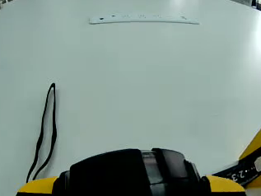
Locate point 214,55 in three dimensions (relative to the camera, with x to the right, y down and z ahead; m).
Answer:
(0.165, -0.085, 0.308)

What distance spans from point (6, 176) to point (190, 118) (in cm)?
21.5

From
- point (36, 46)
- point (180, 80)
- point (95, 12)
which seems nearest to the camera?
point (180, 80)

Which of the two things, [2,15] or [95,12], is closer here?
[95,12]

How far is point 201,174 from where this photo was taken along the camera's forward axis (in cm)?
14.6

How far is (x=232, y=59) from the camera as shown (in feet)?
1.005

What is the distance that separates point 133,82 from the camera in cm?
23.3

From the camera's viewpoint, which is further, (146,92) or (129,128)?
(146,92)

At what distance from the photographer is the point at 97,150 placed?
0.162m

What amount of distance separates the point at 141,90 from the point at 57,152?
127mm

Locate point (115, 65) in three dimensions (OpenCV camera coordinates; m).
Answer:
(-0.023, -0.049, 0.258)

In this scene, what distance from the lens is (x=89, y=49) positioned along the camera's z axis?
29.0cm

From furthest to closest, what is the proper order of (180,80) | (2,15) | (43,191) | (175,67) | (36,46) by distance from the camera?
(2,15)
(36,46)
(175,67)
(180,80)
(43,191)

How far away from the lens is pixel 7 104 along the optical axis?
19.3cm

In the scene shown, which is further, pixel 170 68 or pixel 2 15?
pixel 2 15

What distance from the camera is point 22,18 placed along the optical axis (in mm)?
430

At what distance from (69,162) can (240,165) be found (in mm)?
171

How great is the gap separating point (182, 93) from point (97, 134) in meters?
0.123

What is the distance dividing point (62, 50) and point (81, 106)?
0.143m

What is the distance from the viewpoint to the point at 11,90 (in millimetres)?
210

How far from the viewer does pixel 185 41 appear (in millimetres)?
336

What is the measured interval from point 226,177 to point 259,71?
27.4 cm

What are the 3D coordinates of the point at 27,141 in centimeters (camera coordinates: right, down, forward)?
(-11.2, 4.6, 16.0)
